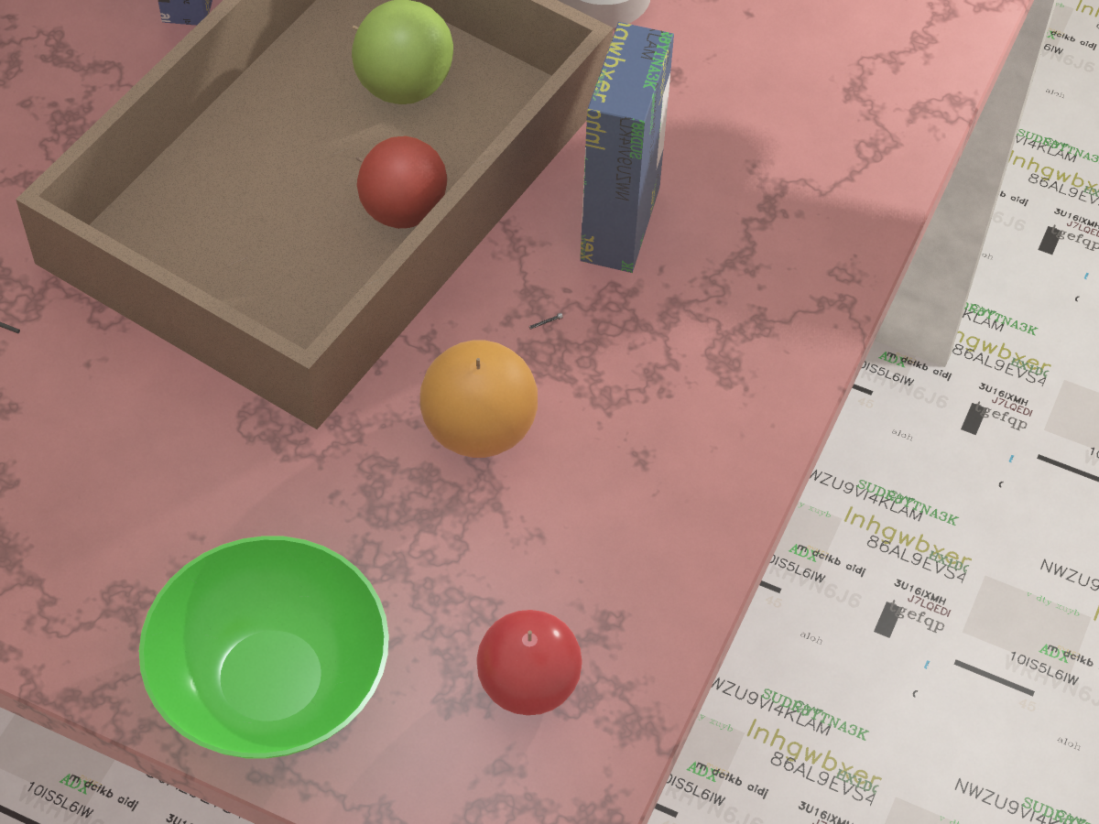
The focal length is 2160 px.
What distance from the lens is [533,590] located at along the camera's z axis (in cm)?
145.0

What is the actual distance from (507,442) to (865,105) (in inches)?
17.36

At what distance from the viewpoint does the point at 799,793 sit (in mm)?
2056

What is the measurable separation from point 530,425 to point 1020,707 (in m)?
0.833

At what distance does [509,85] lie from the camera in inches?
66.78

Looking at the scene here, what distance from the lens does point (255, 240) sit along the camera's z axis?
1.607 meters

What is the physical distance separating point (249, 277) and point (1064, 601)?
3.242 ft

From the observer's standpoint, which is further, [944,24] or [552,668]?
[944,24]

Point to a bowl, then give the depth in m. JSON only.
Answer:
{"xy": [264, 646], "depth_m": 1.419}

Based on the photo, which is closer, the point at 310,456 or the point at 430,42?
the point at 310,456

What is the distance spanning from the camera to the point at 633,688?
1.411 m

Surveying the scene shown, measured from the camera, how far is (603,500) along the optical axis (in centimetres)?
149.1

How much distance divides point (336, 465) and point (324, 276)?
6.41 inches

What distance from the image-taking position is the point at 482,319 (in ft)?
5.165

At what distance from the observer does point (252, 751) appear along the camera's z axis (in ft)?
4.443

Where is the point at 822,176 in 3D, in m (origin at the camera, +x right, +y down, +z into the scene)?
(0.209, -0.181, 1.655)

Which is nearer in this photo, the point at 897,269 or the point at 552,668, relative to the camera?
the point at 552,668

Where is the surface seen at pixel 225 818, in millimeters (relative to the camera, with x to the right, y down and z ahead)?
(-304, 383, 2032)
